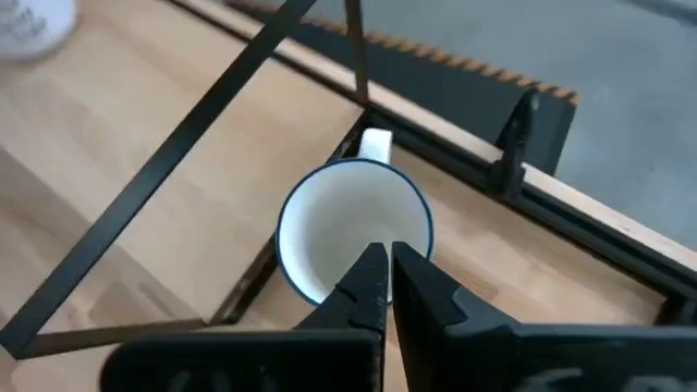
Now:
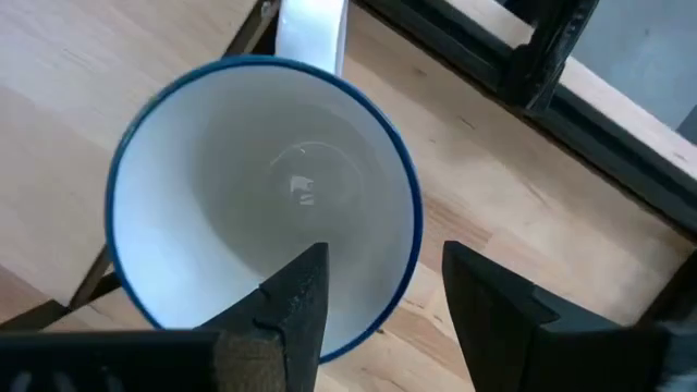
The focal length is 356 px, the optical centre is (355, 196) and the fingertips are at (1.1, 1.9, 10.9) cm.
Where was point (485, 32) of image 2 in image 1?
[474, 155]
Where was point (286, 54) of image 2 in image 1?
[364, 157]
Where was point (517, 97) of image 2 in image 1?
[498, 190]
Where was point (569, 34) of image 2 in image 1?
[519, 151]
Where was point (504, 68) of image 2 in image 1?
[487, 173]
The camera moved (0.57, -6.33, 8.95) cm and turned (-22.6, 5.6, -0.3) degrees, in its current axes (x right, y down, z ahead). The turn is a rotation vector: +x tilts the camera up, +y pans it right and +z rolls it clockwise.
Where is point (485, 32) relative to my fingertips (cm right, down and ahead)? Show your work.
Same point in image 1: (474, 155)
Lens distortion: small
Corrected for the turn = (474, 155) rotated by (22.6, -5.6, 0.3) degrees = (450, 2)
Shift in x = 450 − 485 = -35 px
Pixels from centre = 450 − 355 = 95 px
Depth = (focal length × move right − pixels from centre × move ahead) ÷ shift = (356 × 0.57 − 95 × 8.95) ÷ (-35) = (202.92 − 850.25) ÷ (-35) = -647.33 ÷ (-35) = 18.5 cm
Right of the camera = (x − centre x) × depth ÷ focal length = (485 − 355) × 18.5 ÷ 356 = 6.8 cm
Down from the camera = (y − centre y) × depth ÷ focal length = (32 − 196) × 18.5 ÷ 356 = -8.5 cm
Offset = (right, down, depth) − fingertips = (6.8, -8.5, 18.5) − (1.1, 1.9, 10.9) = (5.7, -10.4, 7.6) cm
Would the fingertips close on that exact spot? no
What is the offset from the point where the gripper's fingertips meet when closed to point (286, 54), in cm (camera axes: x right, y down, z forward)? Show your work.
Same point in image 1: (364, 157)
Lens distortion: small
Corrected for the turn = (364, 157) rotated by (22.6, -5.6, 0.3) degrees = (328, -1)
Shift in y = -1 − 54 = -55 px
Pixels from centre = -1 − 196 = -197 px
Depth = (focal length × move down − pixels from centre × move ahead) ÷ shift = (356 × (-6.33) − (-197) × 8.95) ÷ (-55) = (-2253.48 − (-1763.15)) ÷ (-55) = -490.33 ÷ (-55) = 8.9 cm
Right of the camera = (x − centre x) × depth ÷ focal length = (286 − 355) × 8.9 ÷ 356 = -1.7 cm
Down from the camera = (y − centre y) × depth ÷ focal length = (54 − 196) × 8.9 ÷ 356 = -3.5 cm
Offset = (right, down, depth) − fingertips = (-1.7, -3.5, 8.9) − (1.1, 1.9, 10.9) = (-2.8, -5.4, -2.0) cm
Would the fingertips close on that exact spot? no
